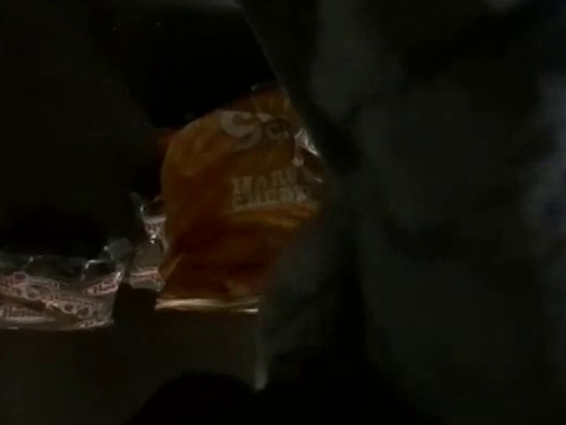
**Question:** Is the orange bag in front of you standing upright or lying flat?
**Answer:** standing upright

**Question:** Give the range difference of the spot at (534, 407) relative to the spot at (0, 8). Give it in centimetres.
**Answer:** -30.9

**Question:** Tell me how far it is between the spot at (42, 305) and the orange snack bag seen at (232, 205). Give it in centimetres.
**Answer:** 17.4

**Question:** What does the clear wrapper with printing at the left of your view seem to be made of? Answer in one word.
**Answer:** plastic

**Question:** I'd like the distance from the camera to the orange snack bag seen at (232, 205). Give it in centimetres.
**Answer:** 42.1

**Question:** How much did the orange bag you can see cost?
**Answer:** can't tell from the photo

